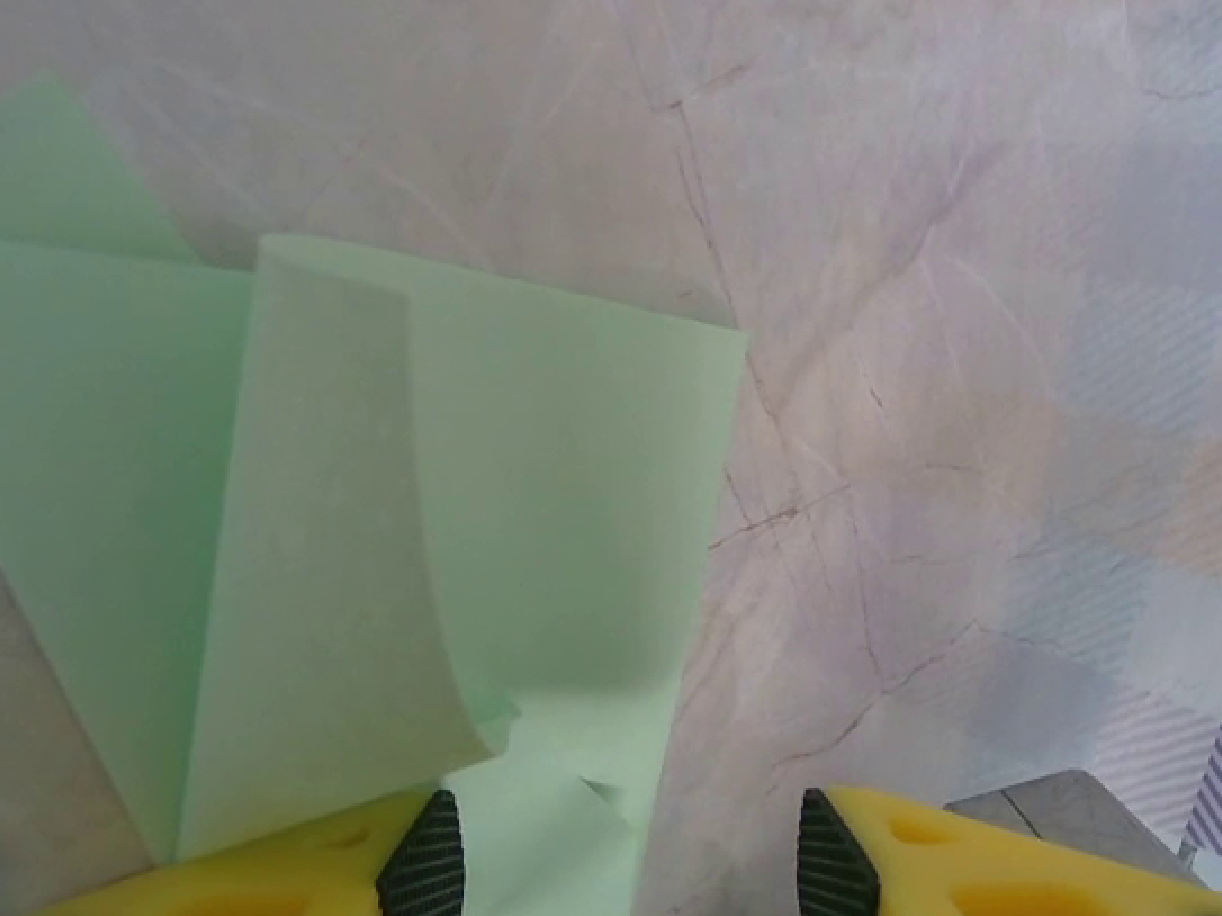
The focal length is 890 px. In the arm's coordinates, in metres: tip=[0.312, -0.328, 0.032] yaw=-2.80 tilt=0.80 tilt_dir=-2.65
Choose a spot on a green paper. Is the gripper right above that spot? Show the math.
Green paper: at (73, 376)
Spot straight below the gripper: (544, 778)
Gap right in the picture ≈ -0.038 m
Gap up in the picture ≈ 0.053 m
Picture right, in the arm's axes = (cos(yaw), sin(yaw)) = (cos(-2.80), sin(-2.80)) = (-0.942, -0.335)
Picture up, in the arm's axes = (-sin(yaw), cos(yaw)) = (0.335, -0.942)
Move = gap right × picture right + gap up × picture up = -0.038 × (-0.942, -0.335) + 0.053 × (0.335, -0.942) = (0.054, -0.037) m
New position = tip + move = (0.312, -0.328) + (0.054, -0.037) = (0.366, -0.365) m
Distance to move = √(0.054² + (-0.037)²) = 0.065 m
Lined up (within 0.02 m)? 0.065 ≥ 0.02, so no
